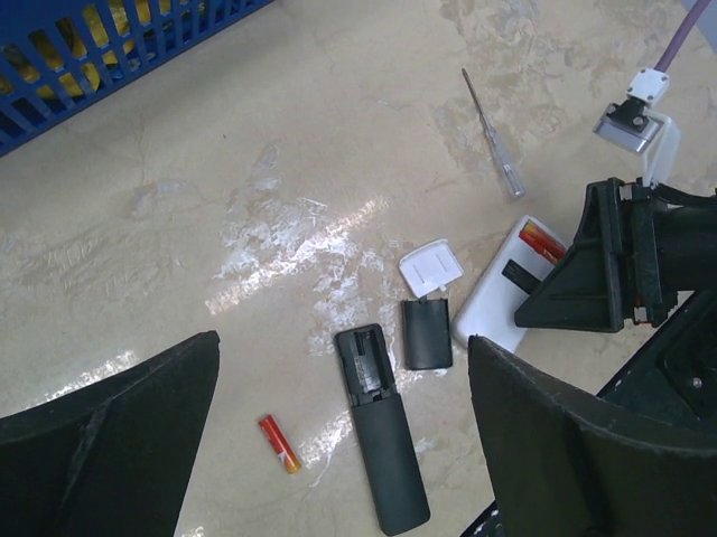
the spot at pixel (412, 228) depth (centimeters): 37.0
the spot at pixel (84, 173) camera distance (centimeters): 31.0
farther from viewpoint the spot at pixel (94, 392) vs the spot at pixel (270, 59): spot at pixel (270, 59)
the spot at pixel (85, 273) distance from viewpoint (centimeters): 29.8
